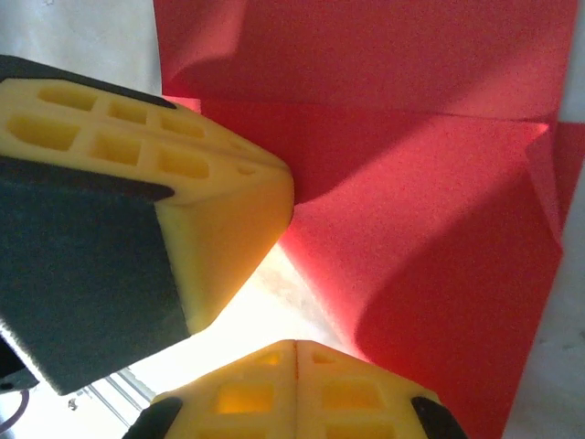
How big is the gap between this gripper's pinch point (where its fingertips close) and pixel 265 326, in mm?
27

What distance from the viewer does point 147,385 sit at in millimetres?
190

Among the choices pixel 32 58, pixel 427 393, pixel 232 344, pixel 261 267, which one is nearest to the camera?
pixel 427 393

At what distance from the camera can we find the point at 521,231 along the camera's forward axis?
0.218 feet

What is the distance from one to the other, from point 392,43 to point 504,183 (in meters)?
0.034

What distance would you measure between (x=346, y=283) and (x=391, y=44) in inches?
2.21

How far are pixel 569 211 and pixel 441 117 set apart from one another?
0.028 metres

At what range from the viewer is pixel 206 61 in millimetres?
99

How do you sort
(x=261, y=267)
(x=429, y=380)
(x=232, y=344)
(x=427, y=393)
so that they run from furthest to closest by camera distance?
1. (x=232, y=344)
2. (x=261, y=267)
3. (x=429, y=380)
4. (x=427, y=393)

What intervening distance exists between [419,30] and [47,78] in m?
0.080

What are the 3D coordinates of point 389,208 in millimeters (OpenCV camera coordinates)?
(22, -3, 81)

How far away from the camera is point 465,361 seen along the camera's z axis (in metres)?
0.080

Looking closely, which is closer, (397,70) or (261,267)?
(397,70)

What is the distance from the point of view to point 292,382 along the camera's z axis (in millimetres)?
69

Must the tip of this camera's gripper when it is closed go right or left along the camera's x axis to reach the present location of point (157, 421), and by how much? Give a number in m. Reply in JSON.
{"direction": "left", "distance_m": 0.022}

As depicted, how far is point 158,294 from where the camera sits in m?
0.067

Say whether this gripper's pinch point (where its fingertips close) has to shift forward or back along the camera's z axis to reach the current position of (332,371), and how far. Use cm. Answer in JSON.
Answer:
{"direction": "back", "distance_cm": 2.0}

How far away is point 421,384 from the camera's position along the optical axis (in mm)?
89

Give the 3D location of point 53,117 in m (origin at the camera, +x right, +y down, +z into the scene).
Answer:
(-0.045, -0.020, 0.067)

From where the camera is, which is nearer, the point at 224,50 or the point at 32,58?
the point at 224,50

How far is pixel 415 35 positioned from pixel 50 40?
14.8cm

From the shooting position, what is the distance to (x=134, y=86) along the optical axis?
12.1 centimetres

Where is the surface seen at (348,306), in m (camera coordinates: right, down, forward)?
(0.015, 0.022, 0.095)

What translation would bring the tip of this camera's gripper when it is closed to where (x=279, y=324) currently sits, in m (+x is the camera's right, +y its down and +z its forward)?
(-0.005, -0.003, 0.021)

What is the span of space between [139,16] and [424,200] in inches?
3.99

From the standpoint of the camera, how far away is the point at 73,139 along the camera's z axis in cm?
6.7

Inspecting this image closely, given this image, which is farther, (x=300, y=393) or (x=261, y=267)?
(x=261, y=267)
